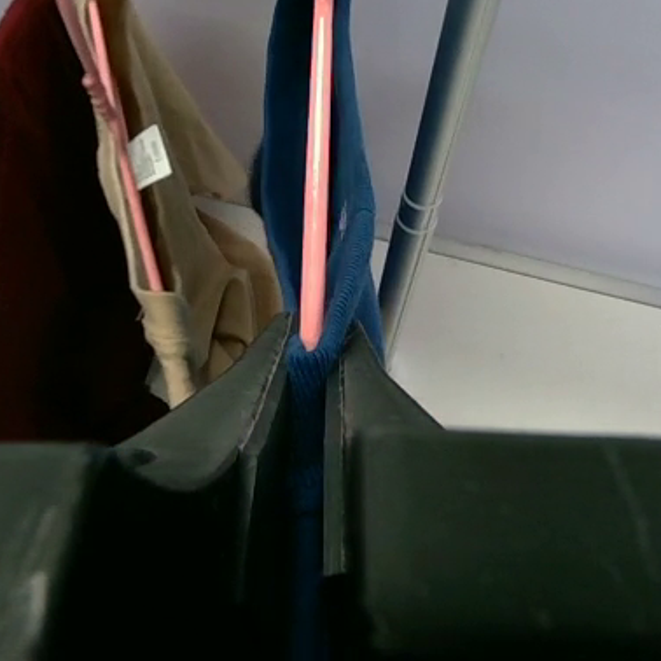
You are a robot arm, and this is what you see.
Depth-wise, along the approach, the tan garment at (222,294) lies in front of the fingers by 9.7 inches.
Distance from the fingertips to the dark red garment at (55,263): 10.5 inches.
The tan garment at (222,294) lies to the gripper's left.
